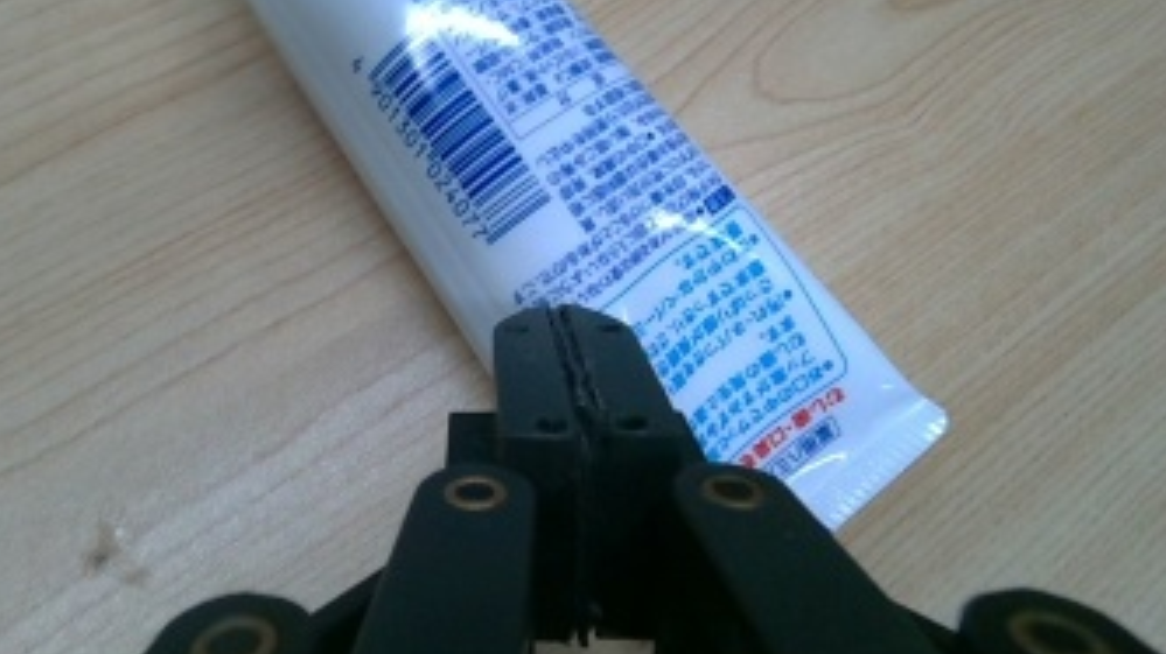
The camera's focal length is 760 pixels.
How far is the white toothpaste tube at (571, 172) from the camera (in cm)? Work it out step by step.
Real size ≈ 4.5 cm
Edges: (440, 291), (652, 99)
Size in pixels = sqrt((652 - 440)^2 + (291 - 99)^2) = 286 px
Distance = focal length * real size / size in pixels = 760 * 4.5 / 286 = 12.0 cm
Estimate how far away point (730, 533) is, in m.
0.066
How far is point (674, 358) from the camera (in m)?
0.110
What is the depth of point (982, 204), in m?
0.148
